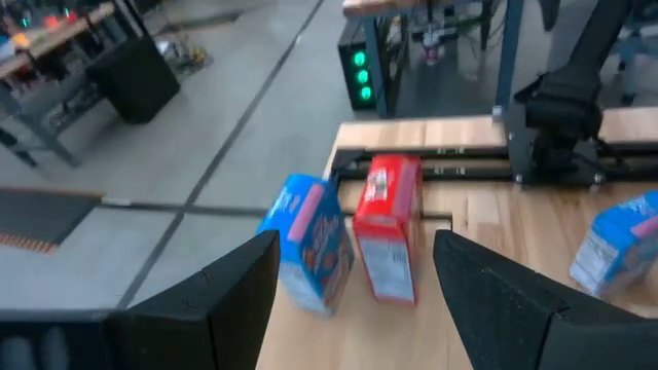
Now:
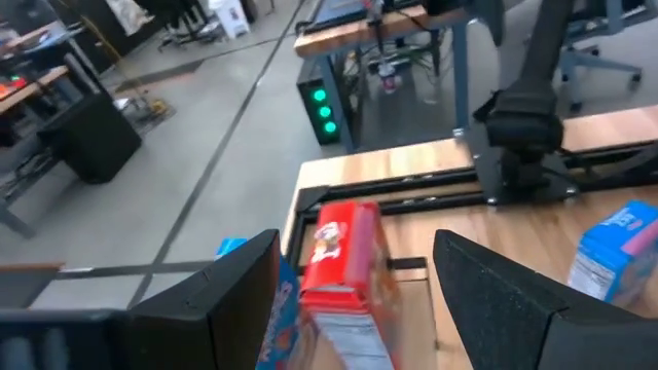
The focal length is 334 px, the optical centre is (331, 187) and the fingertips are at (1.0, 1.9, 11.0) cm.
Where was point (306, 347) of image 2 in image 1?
[342, 273]
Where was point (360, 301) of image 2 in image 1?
[401, 231]
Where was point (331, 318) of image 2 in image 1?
[373, 242]
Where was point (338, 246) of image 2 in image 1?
[386, 188]
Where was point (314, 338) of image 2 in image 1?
[348, 268]
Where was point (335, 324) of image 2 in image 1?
[376, 248]
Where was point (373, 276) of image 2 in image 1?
[410, 219]
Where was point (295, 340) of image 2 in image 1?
[336, 264]
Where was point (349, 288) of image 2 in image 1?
[393, 219]
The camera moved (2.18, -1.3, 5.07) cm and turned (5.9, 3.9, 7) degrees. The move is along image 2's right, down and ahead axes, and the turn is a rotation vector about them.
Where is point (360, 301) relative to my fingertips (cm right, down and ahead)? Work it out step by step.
Match in image 1: (401, 231)
Lens distortion: small
Without the rotation = (401, 231) rotated by (-5.9, -3.9, -7) degrees = (386, 258)
Parallax in y = 258 - 301 = -43 px
Pixels from centre = 258 - 187 = 71 px
Depth = (focal length * move down - pixels from centre * move ahead) / parallax = (334 * (-1.3) - 71 * 5.07) / (-43) = (-434.2 - 359.97) / (-43) = -794.17 / (-43) = 18.5 cm
Right of the camera = (x - centre x) * depth / focal length = (360 - 331) * 18.5 / 334 = 1.6 cm
Down from the camera = (y - centre y) * depth / focal length = (301 - 187) * 18.5 / 334 = 6.3 cm
Offset = (right, down, depth) - fingertips = (1.6, 6.3, 18.5) - (1.0, 1.9, 11.0) = (0.6, 4.4, 7.5) cm
Would closing now pinch that exact spot? no
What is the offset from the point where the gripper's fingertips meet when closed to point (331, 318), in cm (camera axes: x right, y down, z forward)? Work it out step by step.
Match in image 1: (373, 242)
Lens distortion: small
Without the rotation = (373, 242) rotated by (-5.9, -3.9, -7) degrees = (359, 273)
Parallax in y = 273 - 318 = -45 px
Pixels from centre = 273 - 187 = 86 px
Depth = (focal length * move down - pixels from centre * move ahead) / parallax = (334 * (-1.3) - 86 * 5.07) / (-45) = (-434.2 - 436.02) / (-45) = -870.22 / (-45) = 19.3 cm
Right of the camera = (x - centre x) * depth / focal length = (331 - 331) * 19.3 / 334 = 0.0 cm
Down from the camera = (y - centre y) * depth / focal length = (318 - 187) * 19.3 / 334 = 7.6 cm
Offset = (right, down, depth) - fingertips = (0.0, 7.6, 19.3) - (1.0, 1.9, 11.0) = (-1.0, 5.7, 8.3) cm
Would closing now pinch that exact spot? no
